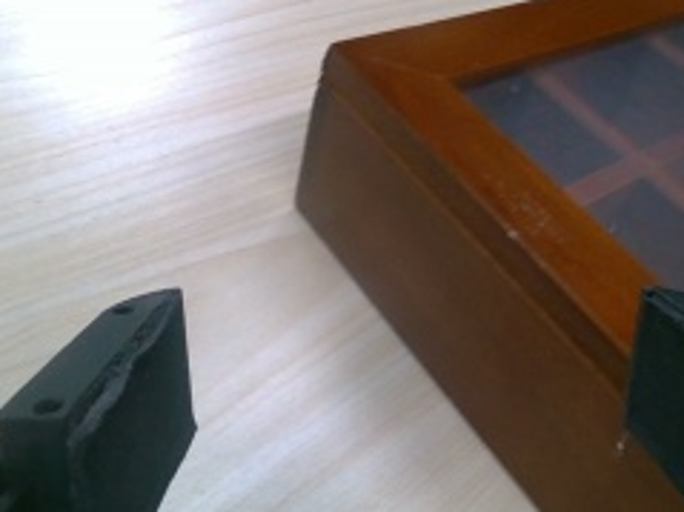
Is the surface at (327,430) farther from the camera than the surface at (104,484)?
=> yes
How far would I have to move to get from the surface at (419,361) to the surface at (104,484) in a straight line?
=> ~4.8 in
The surface at (487,327) closer than 4.4 in to the lens?
=> no
What's the camera depth reading for the surface at (72,218)?
=> ~7.4 in
Which lies at a shorter distance from the camera: the surface at (127,72) or the surface at (419,361)?
=> the surface at (419,361)
